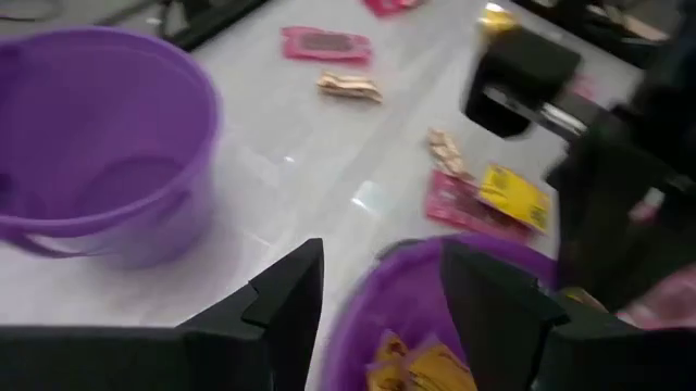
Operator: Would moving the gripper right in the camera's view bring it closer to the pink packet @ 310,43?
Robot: no
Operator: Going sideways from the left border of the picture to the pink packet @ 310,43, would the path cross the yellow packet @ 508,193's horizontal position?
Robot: no
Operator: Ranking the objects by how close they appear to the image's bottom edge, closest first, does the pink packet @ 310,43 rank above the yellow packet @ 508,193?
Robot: no
